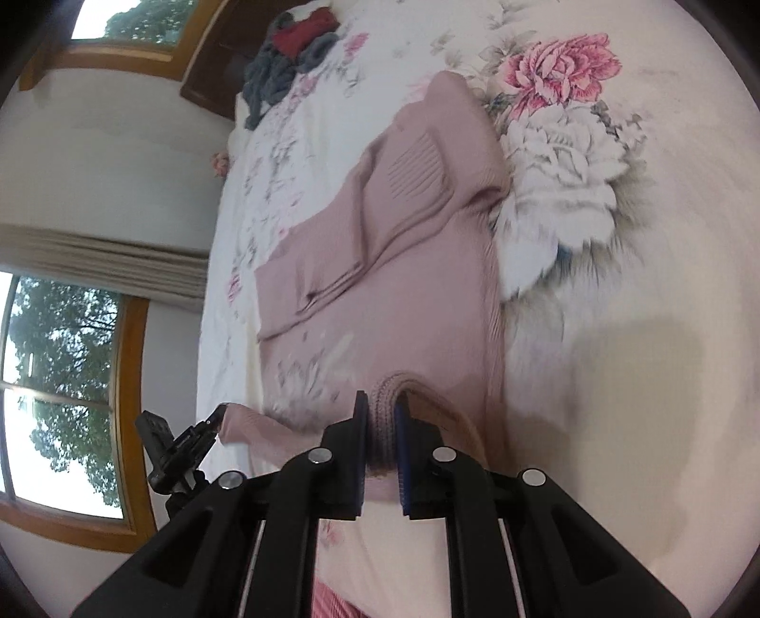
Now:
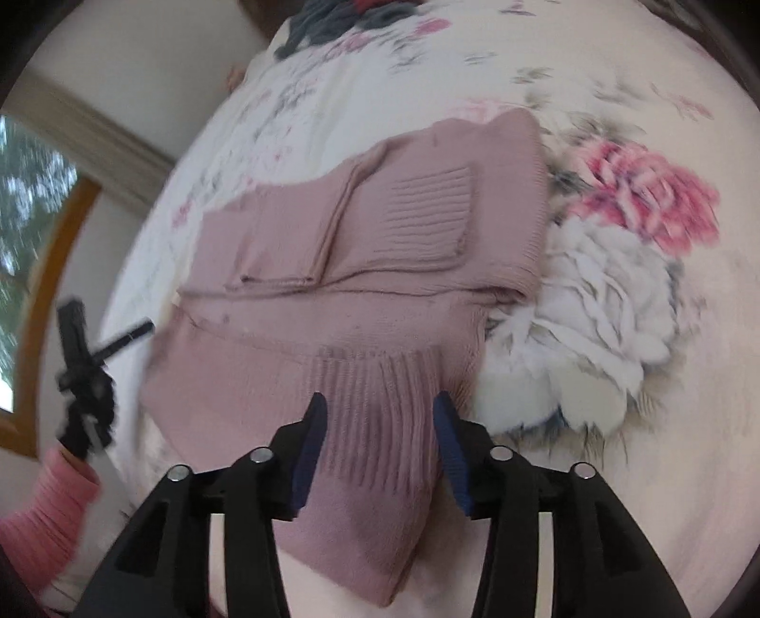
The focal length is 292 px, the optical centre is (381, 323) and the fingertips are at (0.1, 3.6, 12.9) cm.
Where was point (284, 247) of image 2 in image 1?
[330, 258]
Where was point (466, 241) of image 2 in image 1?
[448, 179]
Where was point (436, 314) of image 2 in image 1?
[452, 238]
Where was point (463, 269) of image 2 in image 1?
[454, 196]
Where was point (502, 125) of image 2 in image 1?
[434, 90]
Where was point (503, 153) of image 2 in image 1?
[444, 109]
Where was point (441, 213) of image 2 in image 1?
[425, 171]
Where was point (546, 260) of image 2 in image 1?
[507, 161]
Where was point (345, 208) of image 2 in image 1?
[362, 206]
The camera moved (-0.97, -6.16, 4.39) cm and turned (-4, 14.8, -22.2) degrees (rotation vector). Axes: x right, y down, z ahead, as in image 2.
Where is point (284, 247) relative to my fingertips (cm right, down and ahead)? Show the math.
Match in image 1: (330, 258)
Lens distortion: small
With the camera's turn undone = (330, 258) rotated by (4, -14.8, 22.2) degrees = (283, 200)
Shift in y = 200 − 247 = -47 px
Pixels from centre = 200 − 323 = -123 px
Depth = (focal length × move down − pixels from centre × move ahead) ÷ shift = (292 × (-6.16) − (-123) × 4.39) ÷ (-47) = (-1798.72 − (-539.97)) ÷ (-47) = -1258.75 ÷ (-47) = 26.8 cm
Right of the camera ≈ -9.5 cm
Down from the camera ≈ -7.4 cm
Offset = (right, down, depth) − fingertips = (-9.5, -7.4, 26.8) − (0.1, 3.6, 12.9) = (-9.6, -11.0, 13.9) cm
Between the fingers? no
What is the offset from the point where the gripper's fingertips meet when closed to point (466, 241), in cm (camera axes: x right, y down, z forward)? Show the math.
Match in image 1: (448, 179)
Lens distortion: too large to triangulate
Depth ≈ 17.1 cm
Right of the camera ≈ 5.3 cm
Down from the camera ≈ -5.1 cm
Offset = (right, down, depth) − fingertips = (5.3, -5.1, 17.1) − (0.1, 3.6, 12.9) = (5.2, -8.7, 4.2) cm
Between the fingers? no
